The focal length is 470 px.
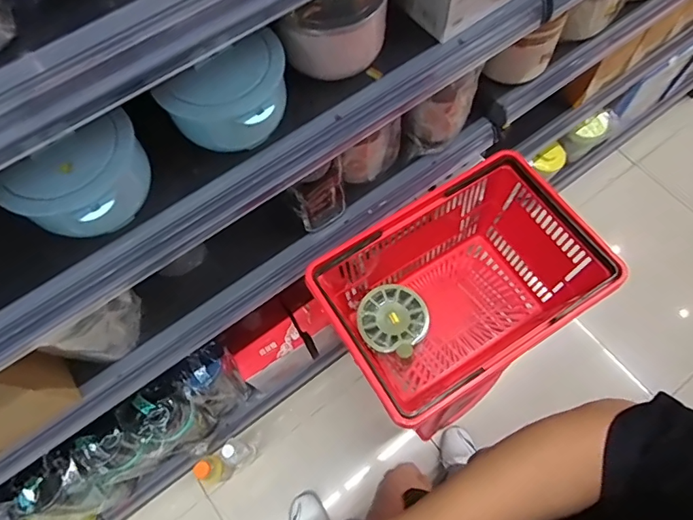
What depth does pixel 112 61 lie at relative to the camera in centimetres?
48.0

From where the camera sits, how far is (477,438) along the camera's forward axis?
6.407 ft

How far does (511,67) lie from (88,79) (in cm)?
71.2

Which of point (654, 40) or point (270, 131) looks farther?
point (654, 40)

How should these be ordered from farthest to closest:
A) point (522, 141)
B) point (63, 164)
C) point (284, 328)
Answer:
point (522, 141) > point (284, 328) > point (63, 164)

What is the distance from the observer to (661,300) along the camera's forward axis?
187.2 cm

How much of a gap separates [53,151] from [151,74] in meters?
0.13

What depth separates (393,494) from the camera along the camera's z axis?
1.974 feet

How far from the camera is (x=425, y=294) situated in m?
1.07

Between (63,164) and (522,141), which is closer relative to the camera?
(63,164)

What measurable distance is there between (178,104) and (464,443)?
1134 millimetres

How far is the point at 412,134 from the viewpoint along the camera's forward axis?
0.89m

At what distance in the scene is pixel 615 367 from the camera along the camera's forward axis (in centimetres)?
198.2

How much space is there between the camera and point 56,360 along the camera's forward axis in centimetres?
73.2

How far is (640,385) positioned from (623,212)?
2.470 feet

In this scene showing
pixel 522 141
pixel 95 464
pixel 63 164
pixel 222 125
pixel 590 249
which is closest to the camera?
pixel 63 164

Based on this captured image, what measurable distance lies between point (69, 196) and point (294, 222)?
0.40m

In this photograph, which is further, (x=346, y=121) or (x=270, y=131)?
(x=346, y=121)

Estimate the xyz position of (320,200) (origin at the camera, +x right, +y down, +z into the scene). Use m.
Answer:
(-0.045, -0.100, 0.801)

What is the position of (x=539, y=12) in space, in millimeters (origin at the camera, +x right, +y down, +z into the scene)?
(283, -364, 695)

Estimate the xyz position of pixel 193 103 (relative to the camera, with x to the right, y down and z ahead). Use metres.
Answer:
(-0.172, -0.175, 0.529)

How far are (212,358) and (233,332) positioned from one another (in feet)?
0.33

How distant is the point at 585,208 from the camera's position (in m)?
1.82
